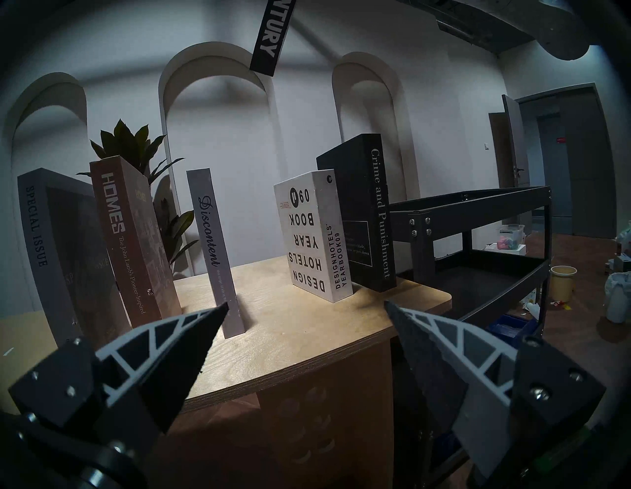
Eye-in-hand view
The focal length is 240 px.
1. Farther one, pixel (340,448) or the black shelf located at (478,204)?
1) the black shelf located at (478,204)
2) pixel (340,448)
2
2. Let me know whether pixel (133,115) is farther from the camera than 3000 mm.
1) Yes
2) No
2
3. For this image, determine the depth of pixel (377,113).
1) 1265 mm
2) 6879 mm
3) 3912 mm
4) 2225 mm
4
4. Can you tell how far pixel (430,59) is from the camera?
1) 2212 mm
2) 7909 mm
3) 14953 mm
4) 4183 mm
1
5. Pixel (129,95) vs pixel (391,472), which is nearer the lens?
1) pixel (129,95)
2) pixel (391,472)
2
